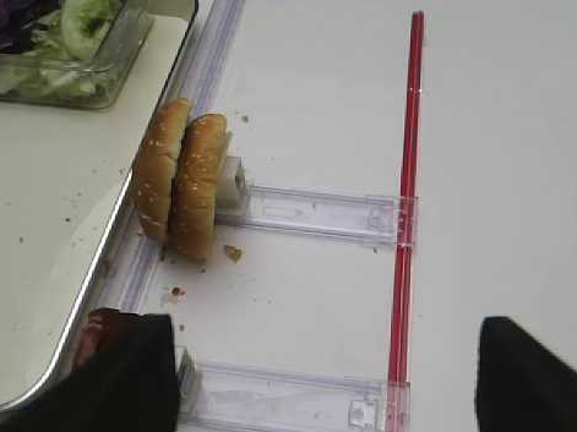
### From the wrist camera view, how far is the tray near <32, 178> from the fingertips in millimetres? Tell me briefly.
The Euclidean distance from the gripper fingertips to the tray near <32, 178> is 368 millimeters.

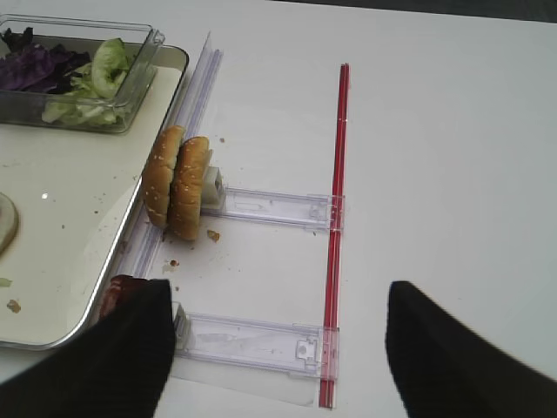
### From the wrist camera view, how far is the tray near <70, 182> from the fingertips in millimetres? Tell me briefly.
The Euclidean distance from the gripper fingertips to the tray near <70, 182> is 368 millimeters.

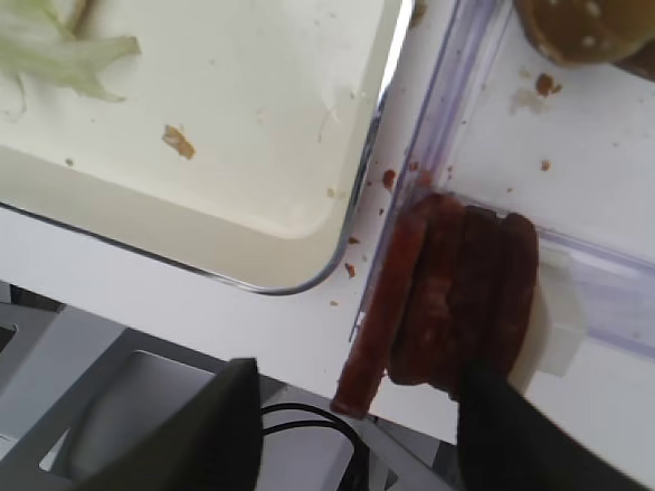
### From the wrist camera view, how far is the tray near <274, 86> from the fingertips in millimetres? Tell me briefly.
The Euclidean distance from the gripper fingertips to the tray near <274, 86> is 113 millimeters.

